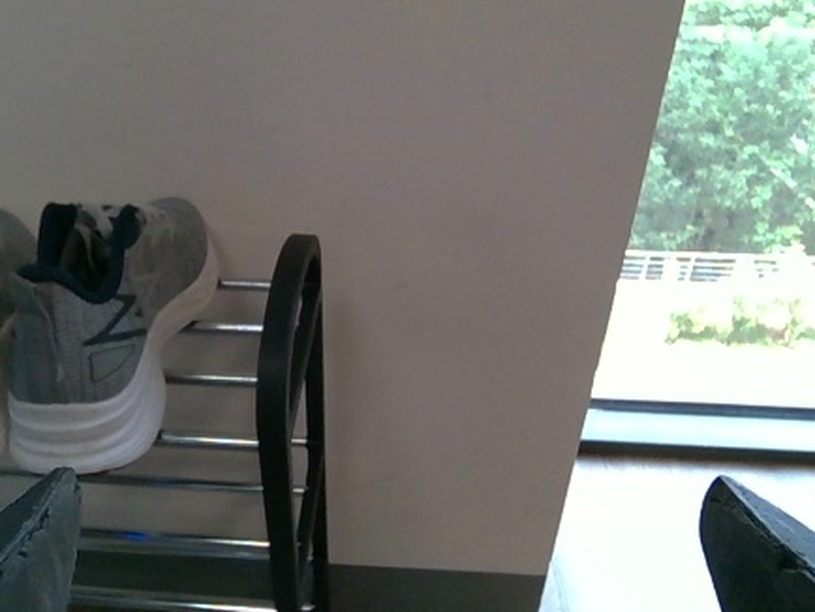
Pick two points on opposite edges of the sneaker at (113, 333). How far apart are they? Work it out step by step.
True size ≈ 14.0 cm
Edge pixels: (109, 467), (117, 208)
Apparent size = √((117 - 109)² + (467 - 208)²) = 259 px
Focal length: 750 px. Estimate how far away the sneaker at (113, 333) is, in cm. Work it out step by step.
Distance = focal length × true size / apparent size = 750 × 14.0 / 259 = 40.5 cm
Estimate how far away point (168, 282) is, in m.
0.436
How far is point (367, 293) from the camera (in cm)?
59.9
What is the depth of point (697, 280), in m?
1.109
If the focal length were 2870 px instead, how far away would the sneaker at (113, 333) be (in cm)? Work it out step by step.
Distance = focal length × true size / apparent size = 2870 × 14.0 / 259 = 155.1 cm
